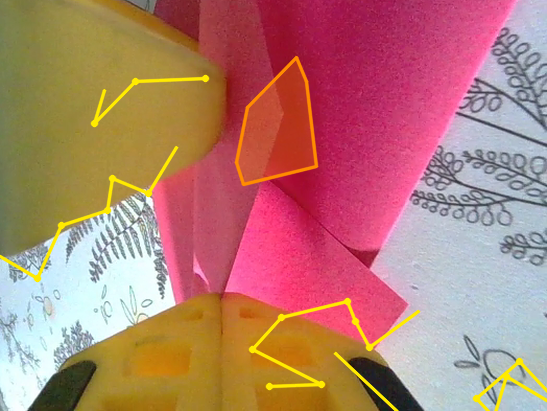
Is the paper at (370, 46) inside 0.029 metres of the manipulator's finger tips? no
